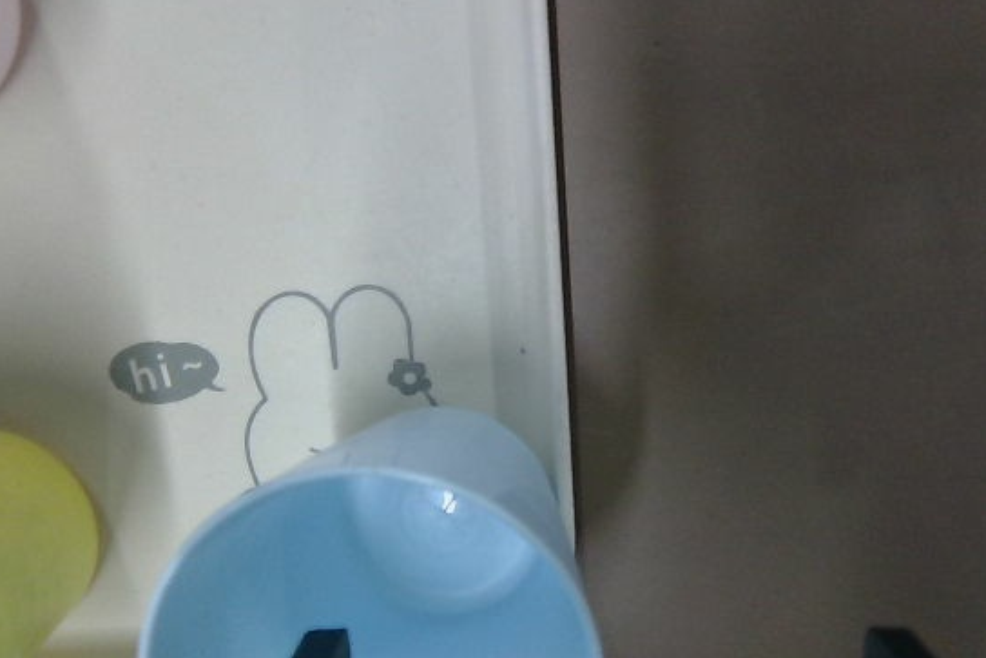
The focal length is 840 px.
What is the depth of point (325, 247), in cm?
21.1
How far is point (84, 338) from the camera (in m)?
0.22
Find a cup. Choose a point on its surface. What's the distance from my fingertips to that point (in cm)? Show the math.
Where the fingertips would meet: pixel (615, 645), depth: about 16.0 cm
Cup: pixel (419, 539), depth: about 22.1 cm
Forward = object depth - fingertip depth = 22.1 - 16.0 = 6.1 cm
Right of the fingertips: about -4.7 cm
Down from the fingertips: about -0.6 cm
Distance = sqrt(forward^2 + right^2 + down^2) = sqrt(6.1^2 + (-4.7)^2 + (-0.6)^2) = 7.7 cm
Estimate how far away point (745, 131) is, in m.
0.20
